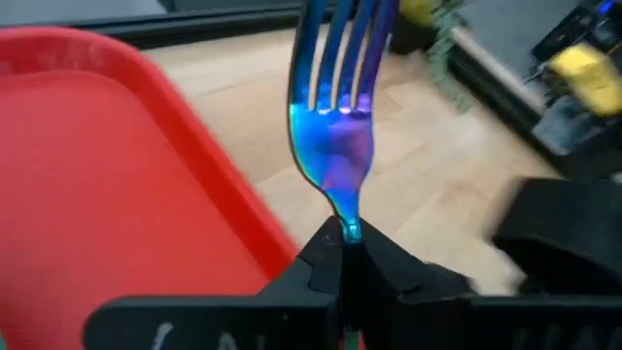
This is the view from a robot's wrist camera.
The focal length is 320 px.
**From this vantage point, how far off is pixel (88, 301)? (Unit: centimeters)**
Close to 16.2 centimeters.

**Depth comparison between the fork at (334, 126) and pixel (225, 86): which is farther?**
Looks like pixel (225, 86).

**Taking depth into account, what's the distance between pixel (396, 118) and pixel (225, 86)? (Unit: centimeters)**
Roughly 18.9 centimeters.

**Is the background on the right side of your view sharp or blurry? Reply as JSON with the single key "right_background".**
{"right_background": "blurry"}

**distance from the fork at (334, 126) to pixel (88, 301)? (Unit: centimeters)**
Close to 16.0 centimeters.

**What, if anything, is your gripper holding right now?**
My gripper is holding a shiny metal fork with its tines pointing up.

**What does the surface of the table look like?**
The table has a pale, light-brown wood-look surface with plank-like sections.

